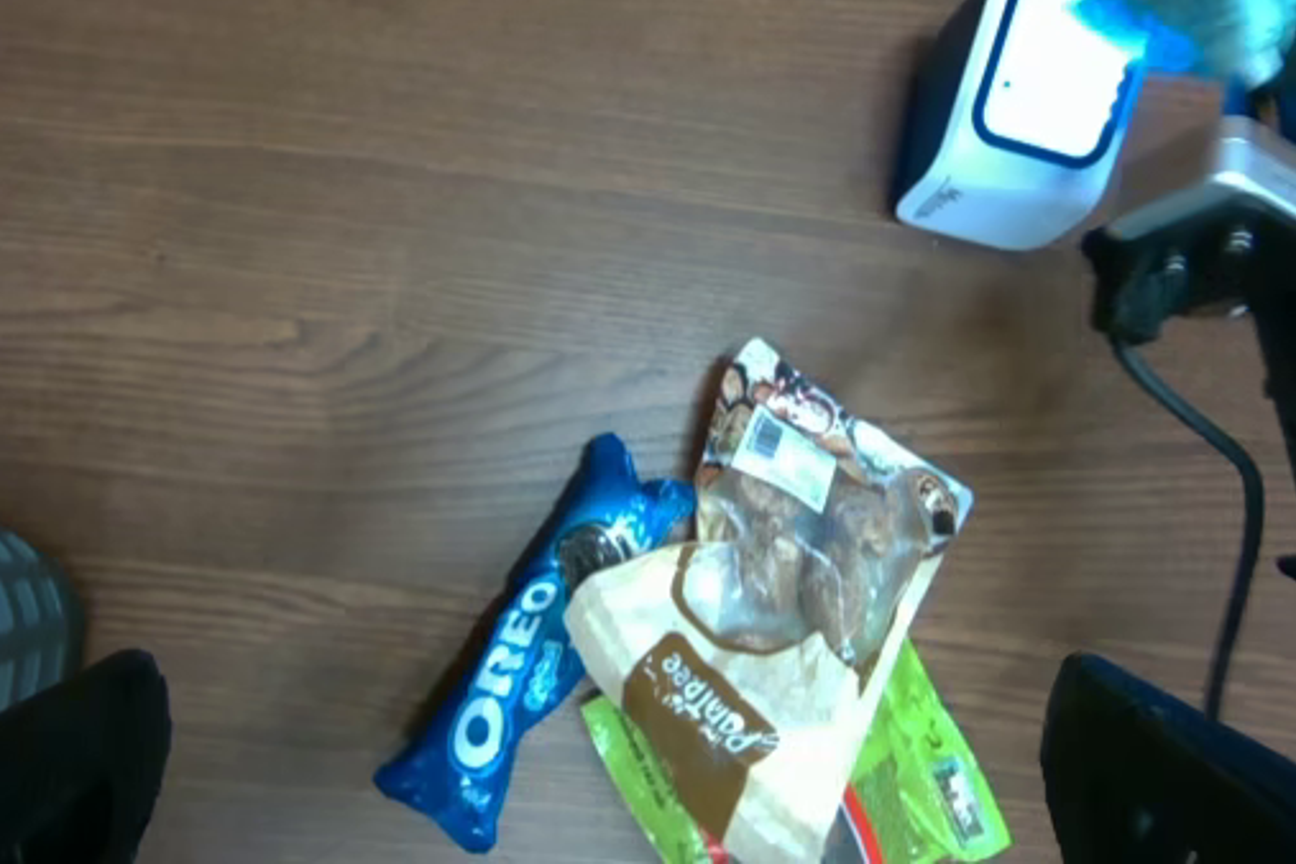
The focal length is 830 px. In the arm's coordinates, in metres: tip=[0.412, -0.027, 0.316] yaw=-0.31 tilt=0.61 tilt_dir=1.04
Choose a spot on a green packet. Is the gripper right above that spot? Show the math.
Green packet: pixel (916, 816)
Where the gripper would land: (491, 564)
Error right in the image ≈ 0.209 m
Error up in the image ≈ -0.120 m
Image right, in the arm's axes = (cos(yaw), sin(yaw)) = (cos(-0.31), sin(-0.31)) = (0.952, -0.305)
Image up, in the arm's axes = (-sin(yaw), cos(yaw)) = (0.305, 0.952)
Move = error right * image right + error up * image up = 0.209 * (0.952, -0.305) + (-0.120) * (0.305, 0.952) = (0.162, -0.178) m
Target = tip + move = (0.412, -0.027) + (0.162, -0.178) = (0.574, -0.205) m
Distance to move = sqrt(0.162^2 + (-0.178)^2) = 0.241 m
Lined up (within 0.02 m)? 0.241 >= 0.02, so no
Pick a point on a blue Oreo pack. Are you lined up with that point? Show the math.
Blue Oreo pack: pixel (617, 517)
Where the gripper would land: (491, 564)
Error right in the image ≈ 0.057 m
Error up in the image ≈ 0.023 m
Image right, in the arm's axes = (cos(yaw), sin(yaw)) = (cos(-0.31), sin(-0.31)) = (0.952, -0.305)
Image up, in the arm's axes = (-sin(yaw), cos(yaw)) = (0.305, 0.952)
Move = error right * image right + error up * image up = 0.057 * (0.952, -0.305) + 0.023 * (0.305, 0.952) = (0.061, 0.005) m
Target = tip + move = (0.412, -0.027) + (0.061, 0.005) = (0.473, -0.022) m
Distance to move = sqrt(0.061^2 + 0.005^2) = 0.061 m
Lined up (within 0.02 m)? 0.061 >= 0.02, so no
